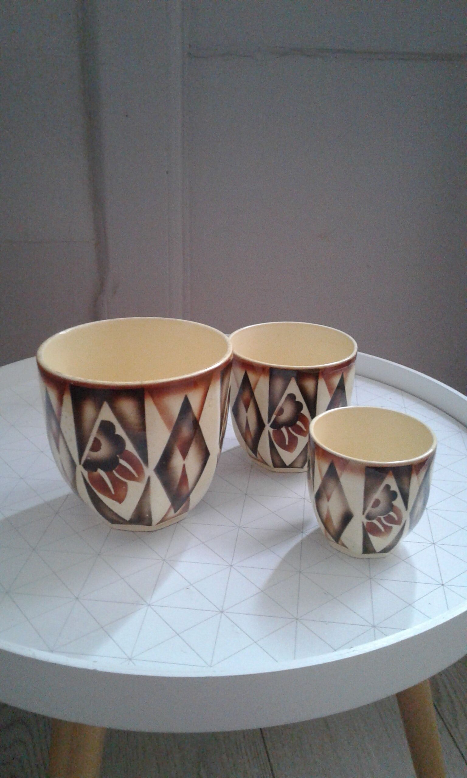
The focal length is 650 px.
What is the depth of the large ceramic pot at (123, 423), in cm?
47.6
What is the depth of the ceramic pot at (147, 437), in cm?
47.6
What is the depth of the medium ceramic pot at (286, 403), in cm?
54.8
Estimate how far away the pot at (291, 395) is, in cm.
54.8
